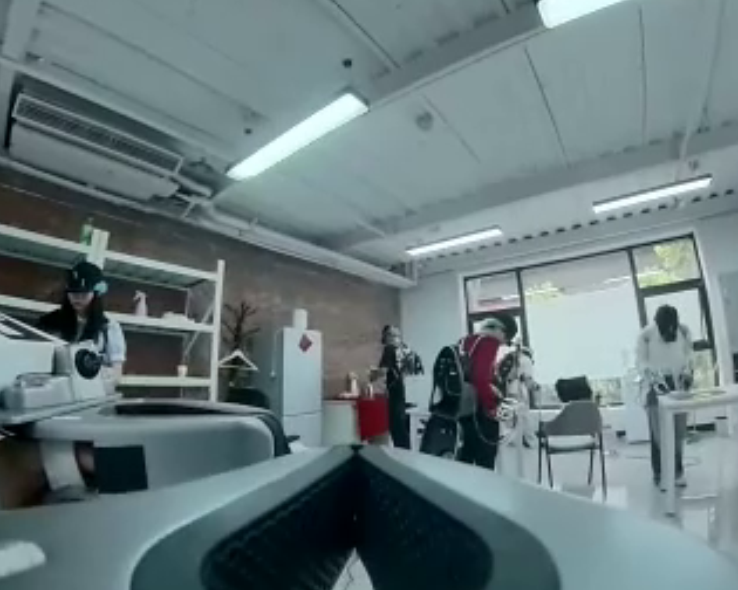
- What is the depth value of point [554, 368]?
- It's 4.90 m away.
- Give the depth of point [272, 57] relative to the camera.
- 1.85 m or so.
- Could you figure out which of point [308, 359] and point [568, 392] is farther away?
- Farther: point [568, 392]
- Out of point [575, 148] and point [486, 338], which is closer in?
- Point [486, 338] sits closer.
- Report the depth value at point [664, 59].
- Maybe 1.68 m.
